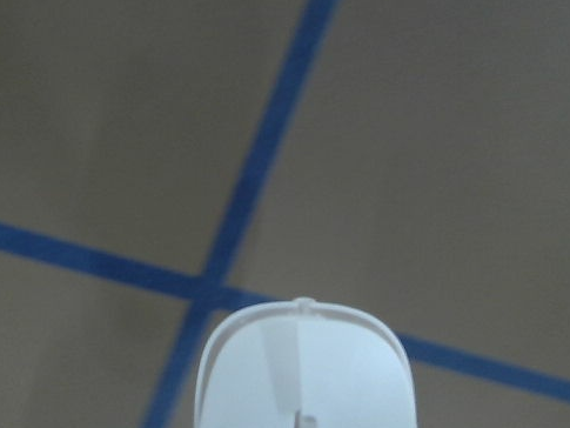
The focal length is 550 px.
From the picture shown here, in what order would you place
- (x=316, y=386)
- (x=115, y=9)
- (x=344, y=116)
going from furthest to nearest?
(x=344, y=116) → (x=115, y=9) → (x=316, y=386)

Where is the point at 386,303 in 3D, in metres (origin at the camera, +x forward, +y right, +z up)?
(0.235, 0.043, -0.038)

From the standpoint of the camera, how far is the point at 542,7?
8.39 inches

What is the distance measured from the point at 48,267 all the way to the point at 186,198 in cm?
5.8

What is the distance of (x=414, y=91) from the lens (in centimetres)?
21.2

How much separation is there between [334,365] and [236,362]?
0.028 metres

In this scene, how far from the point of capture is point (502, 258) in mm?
241

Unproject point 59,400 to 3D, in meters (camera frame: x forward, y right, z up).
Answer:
(0.216, -0.091, -0.075)

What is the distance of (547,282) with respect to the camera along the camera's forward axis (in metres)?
0.249

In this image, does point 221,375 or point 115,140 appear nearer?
point 221,375

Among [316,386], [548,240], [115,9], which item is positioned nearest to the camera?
[316,386]

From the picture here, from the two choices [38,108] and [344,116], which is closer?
[38,108]

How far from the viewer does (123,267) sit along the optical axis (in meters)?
0.207

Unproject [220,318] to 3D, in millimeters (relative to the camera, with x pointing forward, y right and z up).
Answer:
(220, -26, -42)

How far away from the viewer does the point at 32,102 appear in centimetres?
18.5

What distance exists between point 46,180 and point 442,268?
0.163 metres

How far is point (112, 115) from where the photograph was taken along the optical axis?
192mm

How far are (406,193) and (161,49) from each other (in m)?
0.110

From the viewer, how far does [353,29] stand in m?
0.201

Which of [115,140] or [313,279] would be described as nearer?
[115,140]

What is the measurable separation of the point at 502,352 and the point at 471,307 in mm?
29

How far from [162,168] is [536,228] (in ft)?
0.525

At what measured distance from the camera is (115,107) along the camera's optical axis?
7.53 inches
